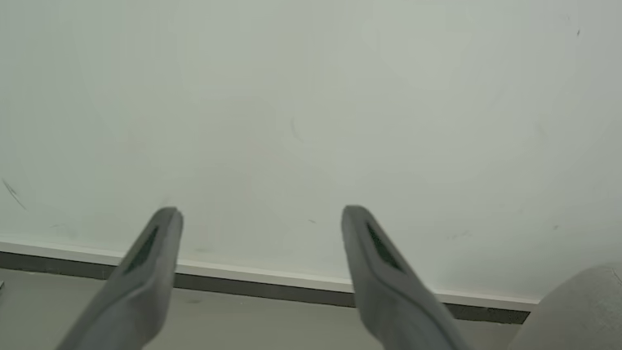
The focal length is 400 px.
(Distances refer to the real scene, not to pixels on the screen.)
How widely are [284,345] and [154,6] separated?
0.613 meters

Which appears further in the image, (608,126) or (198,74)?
(608,126)

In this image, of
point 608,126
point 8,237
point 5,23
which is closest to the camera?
point 5,23

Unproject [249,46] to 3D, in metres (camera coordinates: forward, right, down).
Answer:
(0.597, -0.093, -0.193)

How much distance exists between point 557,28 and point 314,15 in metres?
0.377

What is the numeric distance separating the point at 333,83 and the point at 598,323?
48.7 cm

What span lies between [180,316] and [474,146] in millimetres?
614

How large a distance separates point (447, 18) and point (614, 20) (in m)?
0.268

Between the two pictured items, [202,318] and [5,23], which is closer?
[5,23]

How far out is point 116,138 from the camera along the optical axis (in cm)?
62.1

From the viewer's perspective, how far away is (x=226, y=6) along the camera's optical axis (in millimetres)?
567

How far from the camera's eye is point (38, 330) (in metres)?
0.599

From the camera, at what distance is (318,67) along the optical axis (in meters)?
0.629

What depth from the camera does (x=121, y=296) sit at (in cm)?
7.4

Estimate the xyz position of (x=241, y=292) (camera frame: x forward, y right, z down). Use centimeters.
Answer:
(80.2, -14.3, 24.3)

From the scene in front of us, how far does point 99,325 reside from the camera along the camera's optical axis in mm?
67

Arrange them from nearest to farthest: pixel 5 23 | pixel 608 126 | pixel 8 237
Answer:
1. pixel 5 23
2. pixel 8 237
3. pixel 608 126

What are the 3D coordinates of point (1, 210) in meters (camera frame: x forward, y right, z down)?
(0.638, -0.558, 0.063)

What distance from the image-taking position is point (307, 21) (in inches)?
23.45

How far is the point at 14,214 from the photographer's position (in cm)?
64.7

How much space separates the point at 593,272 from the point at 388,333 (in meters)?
0.666

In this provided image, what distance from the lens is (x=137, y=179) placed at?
2.160 feet

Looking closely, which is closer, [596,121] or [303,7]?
[303,7]
